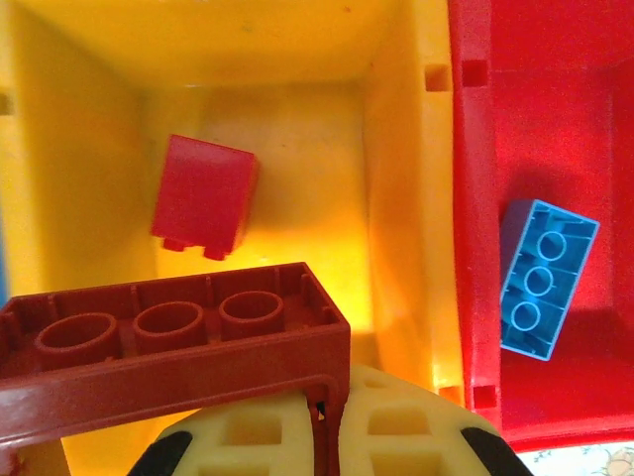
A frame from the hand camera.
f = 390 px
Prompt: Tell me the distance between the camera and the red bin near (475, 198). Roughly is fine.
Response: 4 inches.

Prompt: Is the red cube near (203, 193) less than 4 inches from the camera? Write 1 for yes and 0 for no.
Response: 0

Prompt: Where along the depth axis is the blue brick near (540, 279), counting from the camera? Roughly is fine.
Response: 7 inches.

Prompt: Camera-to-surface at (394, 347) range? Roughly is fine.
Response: 6 inches.

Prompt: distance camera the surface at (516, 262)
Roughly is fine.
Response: 7 inches.

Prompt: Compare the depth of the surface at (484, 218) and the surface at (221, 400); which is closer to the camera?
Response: The surface at (221, 400).

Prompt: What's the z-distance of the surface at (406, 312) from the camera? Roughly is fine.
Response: 5 inches.

